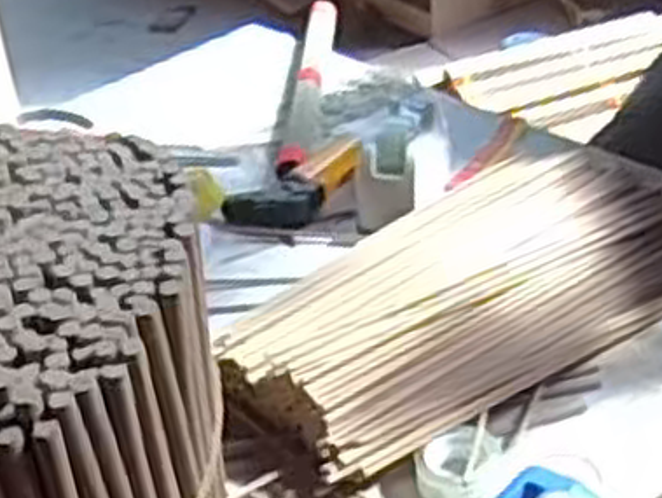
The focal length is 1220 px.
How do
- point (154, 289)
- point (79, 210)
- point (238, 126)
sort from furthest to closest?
point (238, 126) → point (79, 210) → point (154, 289)

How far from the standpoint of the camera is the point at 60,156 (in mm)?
247

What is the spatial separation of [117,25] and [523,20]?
0.73 m

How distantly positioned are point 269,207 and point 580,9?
139.1cm

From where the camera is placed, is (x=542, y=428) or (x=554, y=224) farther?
(x=554, y=224)

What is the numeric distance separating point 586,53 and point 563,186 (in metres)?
0.59

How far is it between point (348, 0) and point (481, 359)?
1670 mm

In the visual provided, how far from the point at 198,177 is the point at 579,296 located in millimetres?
306

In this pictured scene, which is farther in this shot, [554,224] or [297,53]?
[297,53]

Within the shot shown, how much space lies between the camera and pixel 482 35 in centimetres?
211.9

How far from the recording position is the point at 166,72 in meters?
1.13

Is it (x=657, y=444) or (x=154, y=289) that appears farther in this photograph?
(x=657, y=444)

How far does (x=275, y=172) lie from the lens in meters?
0.94

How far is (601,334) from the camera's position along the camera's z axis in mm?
729

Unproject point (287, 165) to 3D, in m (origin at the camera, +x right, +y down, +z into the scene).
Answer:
(-0.032, -0.062, 0.929)

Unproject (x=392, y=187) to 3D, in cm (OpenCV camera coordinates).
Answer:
(4.3, -4.3, 85.8)

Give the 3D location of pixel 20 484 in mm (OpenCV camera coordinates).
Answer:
(-43, 33, 174)

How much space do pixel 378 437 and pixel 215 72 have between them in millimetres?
545

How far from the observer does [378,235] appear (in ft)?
2.76

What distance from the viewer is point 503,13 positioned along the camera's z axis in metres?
2.15

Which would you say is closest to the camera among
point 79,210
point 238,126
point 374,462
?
point 79,210

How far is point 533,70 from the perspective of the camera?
1.39 metres

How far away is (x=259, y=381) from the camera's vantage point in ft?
2.29
